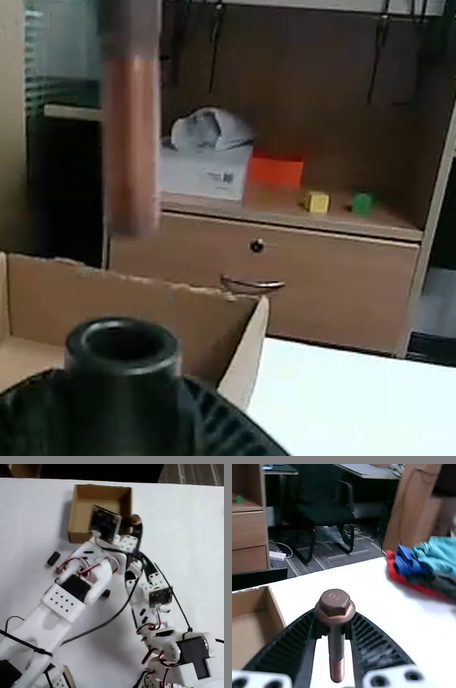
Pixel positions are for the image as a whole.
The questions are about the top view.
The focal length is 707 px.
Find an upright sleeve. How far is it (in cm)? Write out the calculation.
Location: (120, 453)
Opposite edges: (69, 430), (177, 433)
Span in pixels = √((177 − 69)² + (433 − 430)²) = 108 px
Real span ≈ 1.9 cm
Distance from the camera = focal length × real span / span in pixels = 707 × 1.9 / 108 = 12.4 cm
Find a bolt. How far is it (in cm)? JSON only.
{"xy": [131, 68], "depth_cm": 11.1}
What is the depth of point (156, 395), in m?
0.119
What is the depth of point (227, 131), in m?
1.365
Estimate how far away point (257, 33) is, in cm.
139.2
